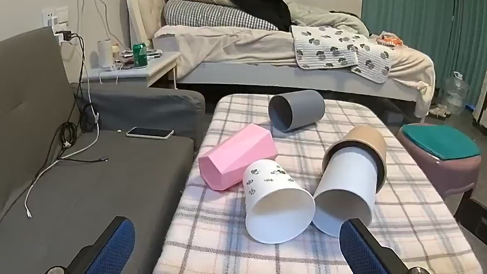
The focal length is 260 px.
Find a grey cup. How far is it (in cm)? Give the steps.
Position in the image: (292, 109)
Opposite edges: (293, 92), (300, 127)
Span in pixels = sqrt((300 - 293)**2 + (127 - 92)**2) = 36 px
True span ~ 6.6 cm
Distance = focal length * true span / span in pixels = 260 * 6.6 / 36 = 47.7 cm
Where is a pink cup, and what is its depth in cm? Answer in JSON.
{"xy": [223, 165], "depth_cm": 30.8}
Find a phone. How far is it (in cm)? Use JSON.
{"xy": [138, 132], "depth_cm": 87.5}
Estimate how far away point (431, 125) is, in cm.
64.7
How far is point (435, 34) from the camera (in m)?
2.475
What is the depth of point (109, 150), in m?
0.780
